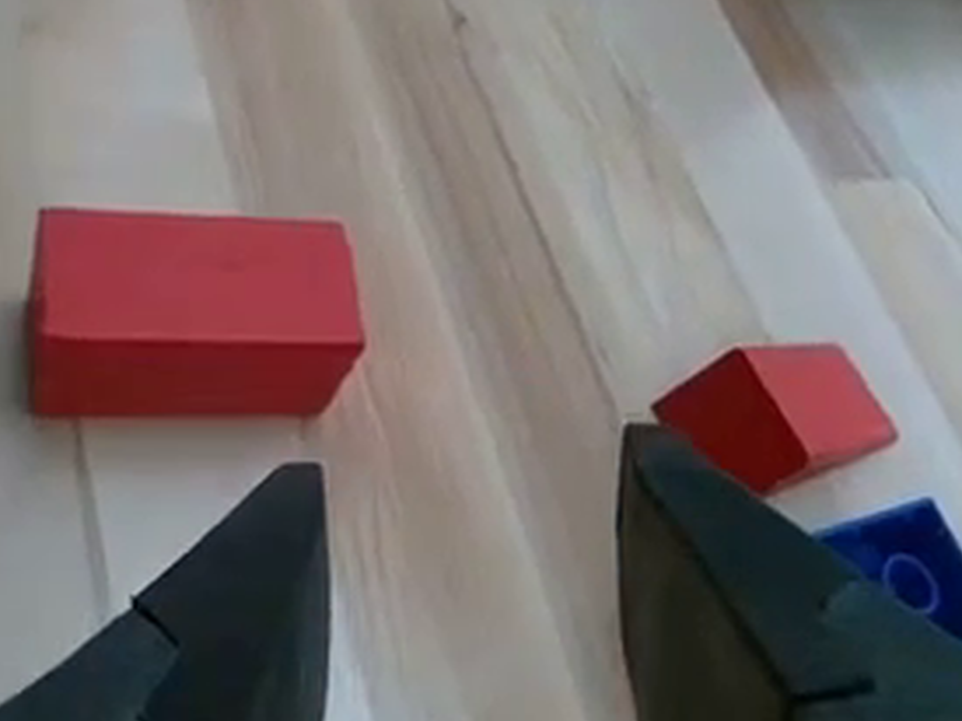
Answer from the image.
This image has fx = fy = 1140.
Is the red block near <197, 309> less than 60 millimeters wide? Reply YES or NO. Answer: YES.
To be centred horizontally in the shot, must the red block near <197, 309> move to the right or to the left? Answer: right
